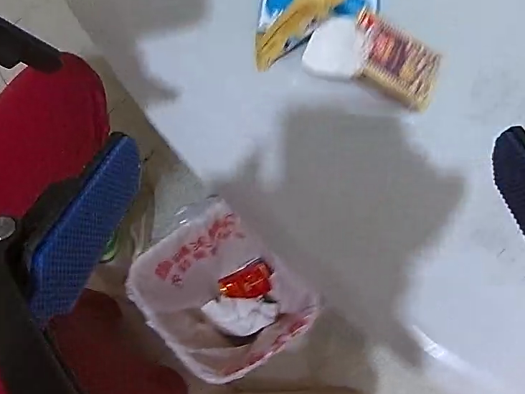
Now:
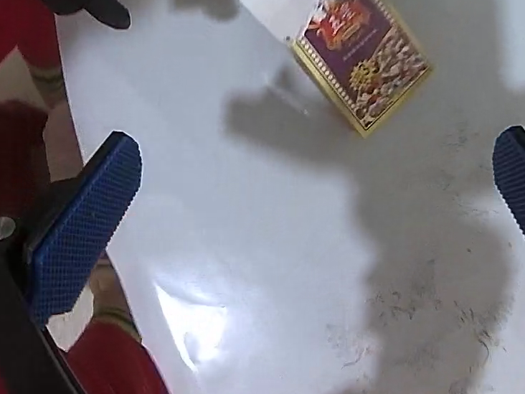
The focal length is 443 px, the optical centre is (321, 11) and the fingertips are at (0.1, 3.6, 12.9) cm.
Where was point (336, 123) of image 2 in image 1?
[403, 113]
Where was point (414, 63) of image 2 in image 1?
[430, 55]
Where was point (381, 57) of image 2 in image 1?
[412, 59]
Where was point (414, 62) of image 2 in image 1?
[430, 54]
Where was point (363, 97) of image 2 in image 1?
[414, 84]
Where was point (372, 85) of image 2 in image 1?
[415, 75]
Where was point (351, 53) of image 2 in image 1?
[396, 61]
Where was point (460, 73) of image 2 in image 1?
[456, 54]
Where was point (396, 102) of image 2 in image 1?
[432, 81]
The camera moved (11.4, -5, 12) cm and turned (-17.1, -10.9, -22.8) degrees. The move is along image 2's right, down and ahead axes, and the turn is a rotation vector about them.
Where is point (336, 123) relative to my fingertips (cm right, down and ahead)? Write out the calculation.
Match in image 1: (403, 113)
Lens distortion: small
Corrected for the turn = (403, 113) rotated by (17.1, 10.9, 22.8) degrees = (467, 25)
Shift in x = 467 − 336 = 131 px
Pixels from centre = 467 − 321 = 146 px
Depth = (focal length × move right − pixels from centre × move ahead) ÷ shift = (443 × 11.4 − 146 × 12) ÷ 131 = (5050.2 − 1752) ÷ 131 = 3298.2 ÷ 131 = 25.2 cm
Right of the camera = (x − centre x) × depth ÷ focal length = (336 − 321) × 25.2 ÷ 443 = 0.9 cm
Down from the camera = (y − centre y) × depth ÷ focal length = (123 − 11) × 25.2 ÷ 443 = 6.4 cm
From the fingertips = (right, down, depth) − fingertips = (0.9, 6.4, 25.2) − (0.1, 3.6, 12.9) = (0.8, 2.8, 12.3) cm
Is that point where the fingertips would close? no
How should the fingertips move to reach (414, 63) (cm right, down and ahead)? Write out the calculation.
Match in image 1: (430, 55)
Lens distortion: small
Corrected for the turn = (430, 55) rotated by (17.1, 10.9, 22.8) degrees = (522, -17)
Shift in x = 522 − 414 = 108 px
Pixels from centre = 522 − 321 = 201 px
Depth = (focal length × move right − pixels from centre × move ahead) ÷ shift = (443 × 11.4 − 201 × 12) ÷ 108 = (5050.2 − 2412) ÷ 108 = 2638.2 ÷ 108 = 24.4 cm
Right of the camera = (x − centre x) × depth ÷ focal length = (414 − 321) × 24.4 ÷ 443 = 5.1 cm
Down from the camera = (y − centre y) × depth ÷ focal length = (63 − 11) × 24.4 ÷ 443 = 2.9 cm
From the fingertips = (right, down, depth) − fingertips = (5.1, 2.9, 24.4) − (0.1, 3.6, 12.9) = (5.0, -0.7, 11.5) cm
Is that point where the fingertips would close? no
